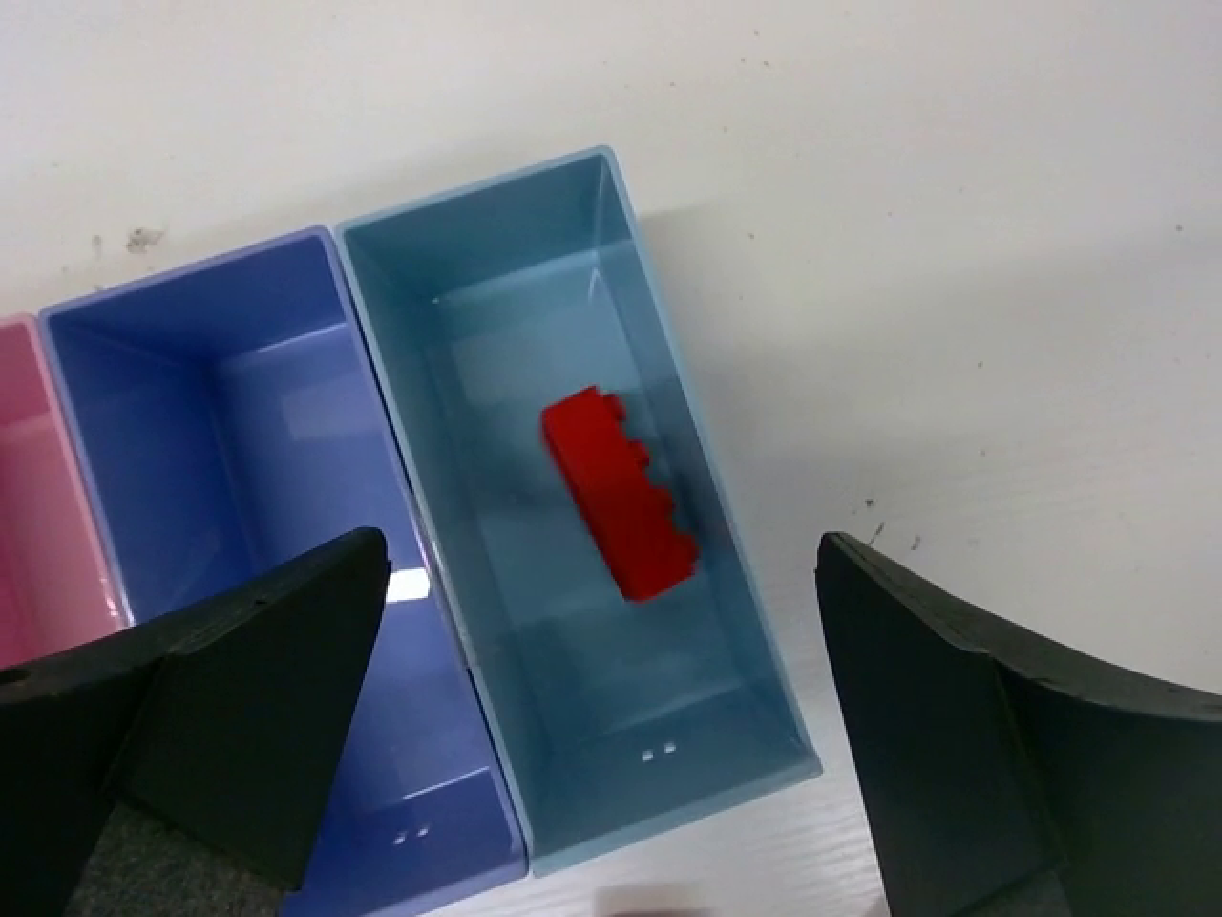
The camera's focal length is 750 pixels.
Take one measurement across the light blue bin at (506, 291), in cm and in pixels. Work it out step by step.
Physical size ~ 16.6 cm
Edge pixels: (474, 186), (678, 825)
Size in the image = sqrt((678 - 474)**2 + (825 - 186)**2) = 671 px
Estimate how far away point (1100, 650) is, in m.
0.26
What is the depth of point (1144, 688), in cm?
7.4
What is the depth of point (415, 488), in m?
0.18
